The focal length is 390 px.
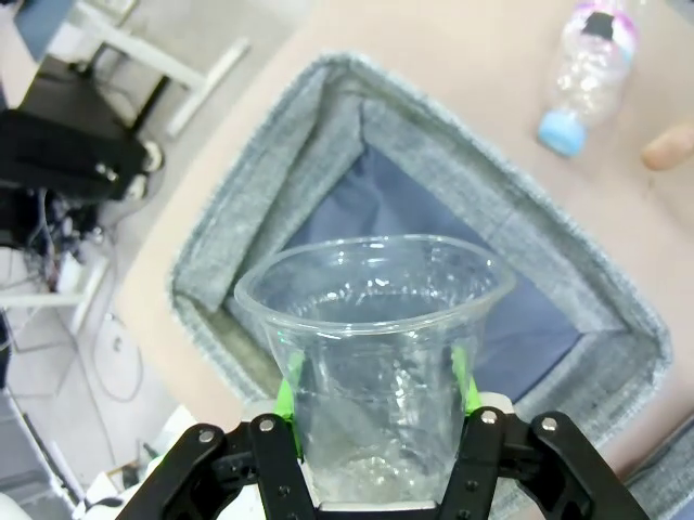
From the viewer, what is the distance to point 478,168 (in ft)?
0.817

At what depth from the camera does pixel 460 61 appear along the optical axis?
0.911ft

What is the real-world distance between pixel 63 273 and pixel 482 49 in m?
2.081

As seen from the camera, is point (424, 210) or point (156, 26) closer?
point (424, 210)

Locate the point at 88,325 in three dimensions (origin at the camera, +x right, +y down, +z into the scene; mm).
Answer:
(-1265, 285, 1673)

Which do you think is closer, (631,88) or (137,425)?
(631,88)

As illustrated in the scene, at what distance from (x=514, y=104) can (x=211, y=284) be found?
27.0cm

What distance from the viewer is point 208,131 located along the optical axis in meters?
1.410

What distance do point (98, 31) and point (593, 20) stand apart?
3.913 feet

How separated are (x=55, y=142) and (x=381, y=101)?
119.6 centimetres

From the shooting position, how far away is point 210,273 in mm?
290

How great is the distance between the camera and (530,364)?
0.839 feet

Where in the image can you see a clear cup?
(374, 314)

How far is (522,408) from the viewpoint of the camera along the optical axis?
0.254m

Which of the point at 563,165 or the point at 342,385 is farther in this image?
the point at 563,165

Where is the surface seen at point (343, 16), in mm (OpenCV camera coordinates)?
(-1, -227, 310)

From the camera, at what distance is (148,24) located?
1569 millimetres

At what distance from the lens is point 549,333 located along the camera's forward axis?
9.90 inches
